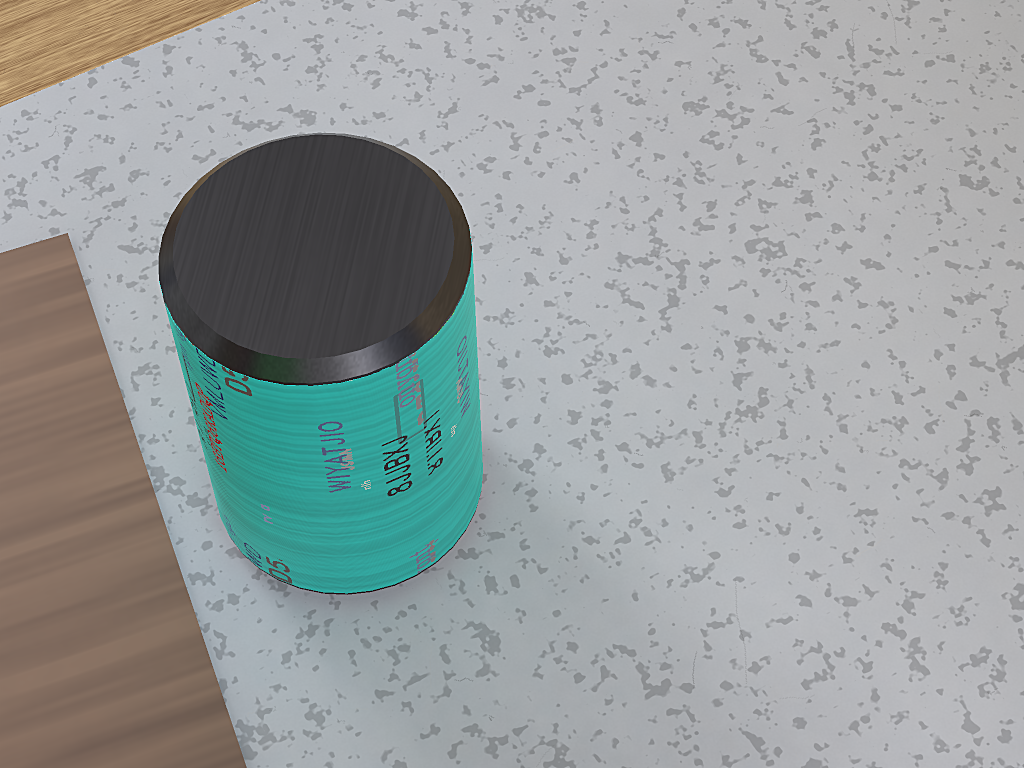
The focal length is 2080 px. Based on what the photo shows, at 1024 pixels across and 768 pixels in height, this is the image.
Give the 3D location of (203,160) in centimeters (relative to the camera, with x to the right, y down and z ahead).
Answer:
(-9.6, -6.9, 64.3)

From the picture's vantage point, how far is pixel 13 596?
1.828 ft

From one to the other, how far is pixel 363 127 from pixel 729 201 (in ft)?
0.38

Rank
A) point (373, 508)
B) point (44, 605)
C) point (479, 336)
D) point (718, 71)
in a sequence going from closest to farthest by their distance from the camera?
point (373, 508), point (44, 605), point (479, 336), point (718, 71)

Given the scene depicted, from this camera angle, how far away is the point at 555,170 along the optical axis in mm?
639

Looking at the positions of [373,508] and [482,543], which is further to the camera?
[482,543]

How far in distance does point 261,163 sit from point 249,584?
12.4 centimetres

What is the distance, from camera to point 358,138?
50.4cm

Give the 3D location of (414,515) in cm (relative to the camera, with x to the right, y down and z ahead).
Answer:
(-2.5, 3.4, 53.1)

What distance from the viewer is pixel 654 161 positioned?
64.1cm

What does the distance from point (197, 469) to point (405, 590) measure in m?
0.07

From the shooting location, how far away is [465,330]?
49.6cm

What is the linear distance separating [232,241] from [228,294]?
0.050 feet

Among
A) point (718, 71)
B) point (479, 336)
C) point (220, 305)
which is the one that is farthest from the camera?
point (718, 71)

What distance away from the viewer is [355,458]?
1.634 feet

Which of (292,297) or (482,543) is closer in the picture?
(292,297)

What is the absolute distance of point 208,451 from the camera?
52.6 centimetres

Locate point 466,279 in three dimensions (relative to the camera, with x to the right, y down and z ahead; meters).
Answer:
(-0.011, -0.024, 0.485)

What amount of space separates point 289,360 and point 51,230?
18.8 centimetres

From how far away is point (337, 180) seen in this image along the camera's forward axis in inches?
19.55

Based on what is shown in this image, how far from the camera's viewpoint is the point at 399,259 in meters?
0.48

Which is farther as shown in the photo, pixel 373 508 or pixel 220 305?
pixel 373 508

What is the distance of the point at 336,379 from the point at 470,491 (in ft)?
0.31
